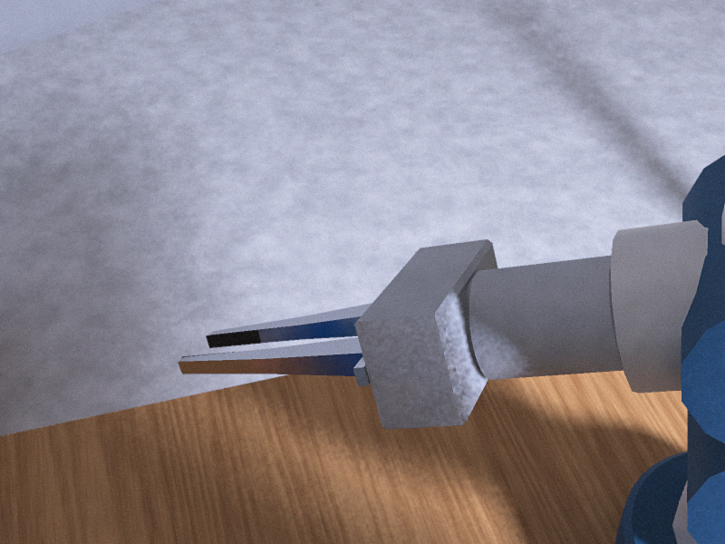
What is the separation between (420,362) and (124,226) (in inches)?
71.01

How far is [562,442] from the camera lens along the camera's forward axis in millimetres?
633

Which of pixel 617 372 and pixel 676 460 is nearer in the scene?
pixel 676 460

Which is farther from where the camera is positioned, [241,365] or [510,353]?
[241,365]

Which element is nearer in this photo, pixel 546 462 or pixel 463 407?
pixel 463 407

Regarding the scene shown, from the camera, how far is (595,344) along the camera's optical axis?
1.429ft

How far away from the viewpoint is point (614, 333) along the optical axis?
0.43m

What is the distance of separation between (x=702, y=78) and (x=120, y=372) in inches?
64.68

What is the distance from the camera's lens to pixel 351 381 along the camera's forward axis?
67.0 centimetres

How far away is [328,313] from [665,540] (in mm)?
216

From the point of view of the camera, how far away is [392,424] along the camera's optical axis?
460 millimetres

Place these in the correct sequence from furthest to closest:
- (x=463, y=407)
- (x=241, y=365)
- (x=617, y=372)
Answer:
(x=617, y=372)
(x=241, y=365)
(x=463, y=407)

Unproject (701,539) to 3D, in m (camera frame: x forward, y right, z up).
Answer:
(0.469, 0.156, -0.123)

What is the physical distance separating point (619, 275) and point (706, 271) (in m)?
0.04

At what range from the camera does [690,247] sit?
41.6 cm

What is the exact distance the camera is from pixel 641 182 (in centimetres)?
227.2

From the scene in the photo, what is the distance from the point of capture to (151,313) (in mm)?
1970

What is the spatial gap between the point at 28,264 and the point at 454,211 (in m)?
0.90

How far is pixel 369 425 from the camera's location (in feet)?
2.11

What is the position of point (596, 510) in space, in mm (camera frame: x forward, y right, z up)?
(596, 137, -140)

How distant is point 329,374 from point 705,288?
0.18m

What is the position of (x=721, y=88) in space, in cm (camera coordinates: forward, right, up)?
(255.4, 90.2, 46.1)

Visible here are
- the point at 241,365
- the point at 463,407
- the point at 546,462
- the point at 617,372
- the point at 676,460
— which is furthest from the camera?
the point at 617,372
